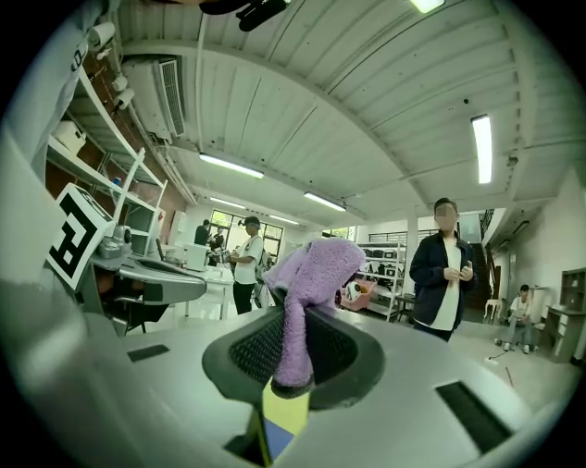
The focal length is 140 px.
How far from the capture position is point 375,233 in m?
4.38

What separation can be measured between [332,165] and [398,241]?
246.5cm

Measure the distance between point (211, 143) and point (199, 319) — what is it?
3.25 m

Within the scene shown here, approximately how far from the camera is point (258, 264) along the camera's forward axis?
5.561 ft

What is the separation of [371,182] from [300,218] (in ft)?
9.08

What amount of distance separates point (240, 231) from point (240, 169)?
287.9cm

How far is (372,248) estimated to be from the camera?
3805 mm

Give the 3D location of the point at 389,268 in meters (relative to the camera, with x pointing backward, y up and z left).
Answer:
(-3.200, -0.923, -2.559)

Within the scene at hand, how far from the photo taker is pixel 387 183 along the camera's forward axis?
249.9cm

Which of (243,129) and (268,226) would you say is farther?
(268,226)

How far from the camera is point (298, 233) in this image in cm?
538.5

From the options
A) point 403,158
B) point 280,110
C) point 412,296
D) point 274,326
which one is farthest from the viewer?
point 412,296

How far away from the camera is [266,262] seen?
174.4 cm

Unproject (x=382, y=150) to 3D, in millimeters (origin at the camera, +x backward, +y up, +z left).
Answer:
(-1648, 1237, -1308)

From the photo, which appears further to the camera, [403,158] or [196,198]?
[196,198]

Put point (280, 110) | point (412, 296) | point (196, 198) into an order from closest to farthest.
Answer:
point (280, 110) → point (412, 296) → point (196, 198)

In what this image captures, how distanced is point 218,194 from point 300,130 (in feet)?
11.65

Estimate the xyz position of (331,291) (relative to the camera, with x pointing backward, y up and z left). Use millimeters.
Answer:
(-100, -45, -30)

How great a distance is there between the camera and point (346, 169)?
260.6 centimetres

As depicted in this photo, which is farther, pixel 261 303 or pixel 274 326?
pixel 261 303

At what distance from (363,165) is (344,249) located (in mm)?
2891

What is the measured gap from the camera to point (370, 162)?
2196 mm

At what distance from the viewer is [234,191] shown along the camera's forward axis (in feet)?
14.36
